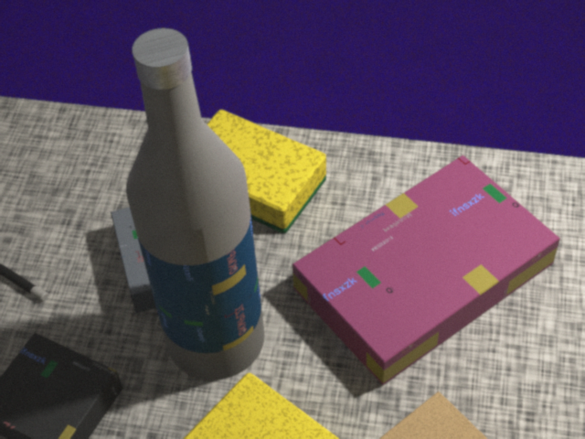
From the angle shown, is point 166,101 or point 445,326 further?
point 445,326

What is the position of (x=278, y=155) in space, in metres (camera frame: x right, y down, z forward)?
(-0.012, -0.053, 0.860)

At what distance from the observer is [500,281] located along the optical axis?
774mm

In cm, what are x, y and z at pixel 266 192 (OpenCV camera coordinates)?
(-2.1, -2.2, 83.7)

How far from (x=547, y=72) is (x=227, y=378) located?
166.8 centimetres

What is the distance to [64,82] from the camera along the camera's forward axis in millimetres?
2302

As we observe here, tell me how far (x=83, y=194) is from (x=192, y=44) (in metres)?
1.524

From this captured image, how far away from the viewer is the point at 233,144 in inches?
34.27

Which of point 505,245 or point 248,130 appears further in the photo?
point 248,130

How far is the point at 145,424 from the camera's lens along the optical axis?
29.55 inches

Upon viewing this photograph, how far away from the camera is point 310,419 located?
713mm

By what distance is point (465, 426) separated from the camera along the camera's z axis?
673 mm

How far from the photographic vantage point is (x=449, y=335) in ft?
2.557

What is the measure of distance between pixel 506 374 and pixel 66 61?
5.847 feet

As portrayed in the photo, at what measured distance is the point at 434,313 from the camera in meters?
0.757

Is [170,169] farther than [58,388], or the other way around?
[58,388]

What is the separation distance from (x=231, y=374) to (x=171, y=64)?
298 mm
